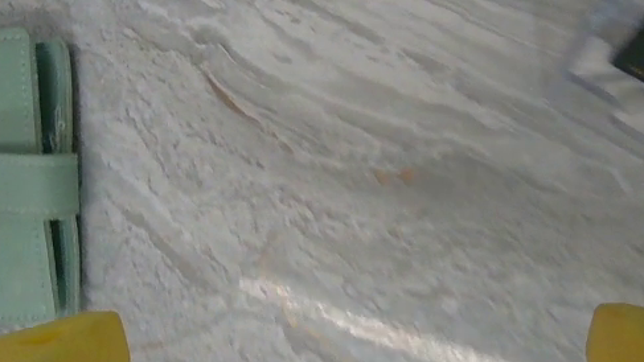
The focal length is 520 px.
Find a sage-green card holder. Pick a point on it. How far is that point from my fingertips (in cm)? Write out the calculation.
Where the fingertips would meet: at (358, 333), depth ≈ 9.3 cm
Sage-green card holder: at (1, 160), depth ≈ 17.2 cm
Forward = object depth − fingertip depth = 17.2 − 9.3 = 7.9 cm
Right of the fingertips ≈ -11.9 cm
Down from the fingertips ≈ -2.8 cm
Total distance = √(forward² + right² + down²) = √(7.9² + (-11.9)² + (-2.8)²) = 14.6 cm
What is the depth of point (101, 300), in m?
0.189
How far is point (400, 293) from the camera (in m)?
0.151
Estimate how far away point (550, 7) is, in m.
0.134
